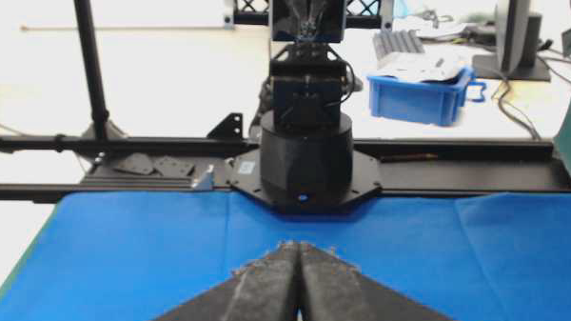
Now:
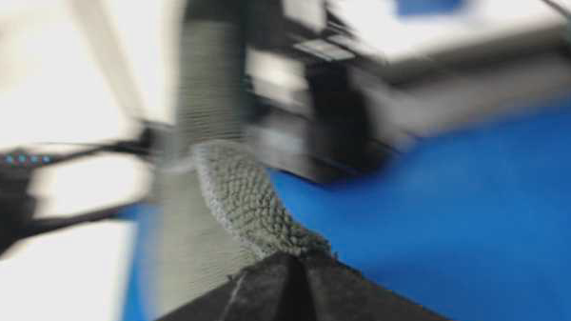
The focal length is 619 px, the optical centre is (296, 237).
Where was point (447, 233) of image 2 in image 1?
[404, 279]
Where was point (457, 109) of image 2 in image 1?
[433, 187]
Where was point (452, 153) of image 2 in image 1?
[422, 217]
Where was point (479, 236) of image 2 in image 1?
[438, 287]
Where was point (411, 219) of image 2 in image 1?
[366, 260]
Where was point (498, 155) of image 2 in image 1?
[469, 228]
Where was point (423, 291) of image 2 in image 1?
hidden
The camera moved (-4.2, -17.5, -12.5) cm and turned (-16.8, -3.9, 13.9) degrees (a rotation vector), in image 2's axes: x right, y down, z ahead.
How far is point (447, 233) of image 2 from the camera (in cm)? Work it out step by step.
Match in image 1: (404, 279)
Lens distortion: small
With the camera's turn undone = (404, 279) rotated by (16.8, 3.9, -13.9) degrees = (436, 62)
Disparity in y = 62 - 233 = -171 px
Pixels from centre = 62 - 237 = -175 px
Depth = (focal length * move down - pixels from centre * move ahead) / disparity = (619 * (-17.5) - (-175) * (-12.5)) / (-171) = (-10832.5 - 2187.5) / (-171) = -13020 / (-171) = 76.1 cm
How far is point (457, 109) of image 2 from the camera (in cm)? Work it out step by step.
Match in image 1: (433, 187)
Lens distortion: small
With the camera's turn undone = (433, 187) rotated by (16.8, 3.9, -13.9) degrees = (449, -48)
Disparity in y = -48 - 109 = -157 px
Pixels from centre = -48 - 237 = -285 px
Depth = (focal length * move down - pixels from centre * move ahead) / disparity = (619 * (-17.5) - (-285) * (-12.5)) / (-157) = (-10832.5 - 3562.5) / (-157) = -14395 / (-157) = 91.7 cm
